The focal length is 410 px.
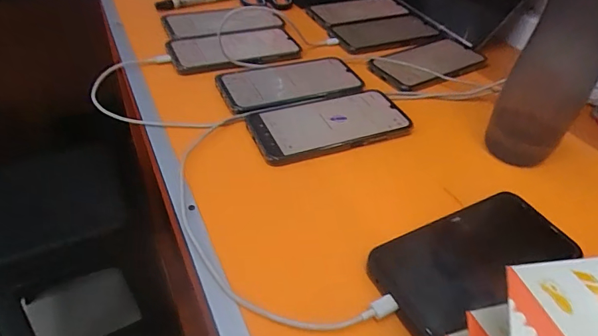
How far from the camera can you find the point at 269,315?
0.897ft

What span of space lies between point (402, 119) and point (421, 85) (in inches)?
4.04

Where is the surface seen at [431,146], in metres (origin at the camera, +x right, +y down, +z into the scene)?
(0.153, -0.025, 0.468)

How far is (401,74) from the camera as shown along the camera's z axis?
52.1 cm

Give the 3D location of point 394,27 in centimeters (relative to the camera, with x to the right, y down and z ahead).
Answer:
(15.5, -22.8, 65.7)

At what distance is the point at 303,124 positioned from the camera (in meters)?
0.415

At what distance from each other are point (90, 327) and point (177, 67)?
2.325 feet

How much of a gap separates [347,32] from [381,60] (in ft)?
0.387

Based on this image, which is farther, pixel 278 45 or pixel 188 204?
pixel 278 45

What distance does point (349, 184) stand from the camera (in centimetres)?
42.4

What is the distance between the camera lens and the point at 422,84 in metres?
0.517

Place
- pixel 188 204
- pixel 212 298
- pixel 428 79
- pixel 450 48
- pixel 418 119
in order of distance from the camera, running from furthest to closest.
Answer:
1. pixel 450 48
2. pixel 428 79
3. pixel 418 119
4. pixel 188 204
5. pixel 212 298

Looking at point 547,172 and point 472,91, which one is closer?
point 547,172

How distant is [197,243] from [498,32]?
20.31 inches

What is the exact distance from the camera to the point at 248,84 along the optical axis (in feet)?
1.543

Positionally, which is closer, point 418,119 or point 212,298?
point 212,298

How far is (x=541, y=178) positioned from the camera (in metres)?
0.456

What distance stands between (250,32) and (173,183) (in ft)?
0.937

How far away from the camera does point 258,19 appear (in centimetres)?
56.2

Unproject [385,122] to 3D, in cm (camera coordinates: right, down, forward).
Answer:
(9.2, -4.9, 43.6)

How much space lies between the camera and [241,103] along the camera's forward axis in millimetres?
437

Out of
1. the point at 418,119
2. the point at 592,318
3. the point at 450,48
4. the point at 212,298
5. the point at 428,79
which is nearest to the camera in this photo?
the point at 592,318

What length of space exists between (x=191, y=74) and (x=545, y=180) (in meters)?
0.426
